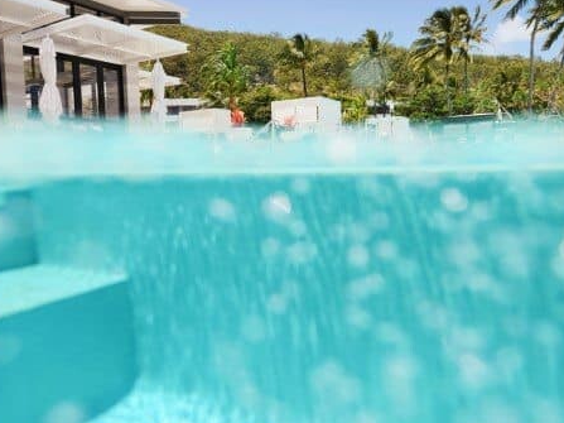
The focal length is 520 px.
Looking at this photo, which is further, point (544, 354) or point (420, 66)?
point (420, 66)

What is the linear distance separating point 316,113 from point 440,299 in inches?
525

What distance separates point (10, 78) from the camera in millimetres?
11550

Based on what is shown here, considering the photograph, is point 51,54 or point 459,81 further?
point 459,81

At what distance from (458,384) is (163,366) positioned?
93.7 inches

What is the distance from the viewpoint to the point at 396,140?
702 cm

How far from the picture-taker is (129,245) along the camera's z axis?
4.73m

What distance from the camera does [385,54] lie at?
4658 cm

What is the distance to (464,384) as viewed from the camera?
3478mm

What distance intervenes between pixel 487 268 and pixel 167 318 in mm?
2599

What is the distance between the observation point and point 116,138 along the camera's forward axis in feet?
36.4

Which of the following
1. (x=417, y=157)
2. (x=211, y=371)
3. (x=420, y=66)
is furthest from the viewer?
(x=420, y=66)

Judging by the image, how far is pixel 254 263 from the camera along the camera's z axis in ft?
14.0

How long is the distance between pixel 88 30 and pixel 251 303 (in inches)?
347

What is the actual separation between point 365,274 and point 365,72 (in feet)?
148

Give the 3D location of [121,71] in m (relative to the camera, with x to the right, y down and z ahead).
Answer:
(-4.88, -4.27, 15.50)

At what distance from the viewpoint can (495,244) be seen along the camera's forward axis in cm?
343

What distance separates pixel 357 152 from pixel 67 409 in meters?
5.16

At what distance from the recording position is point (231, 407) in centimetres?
422

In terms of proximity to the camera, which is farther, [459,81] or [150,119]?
[459,81]

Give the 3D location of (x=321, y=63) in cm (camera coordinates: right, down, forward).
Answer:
(426, -1622, 5652)

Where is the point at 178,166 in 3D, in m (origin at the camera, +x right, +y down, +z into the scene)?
(-1.13, -0.50, 5.63)

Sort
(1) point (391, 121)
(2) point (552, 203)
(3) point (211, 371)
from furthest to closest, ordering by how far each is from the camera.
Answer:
(1) point (391, 121), (3) point (211, 371), (2) point (552, 203)
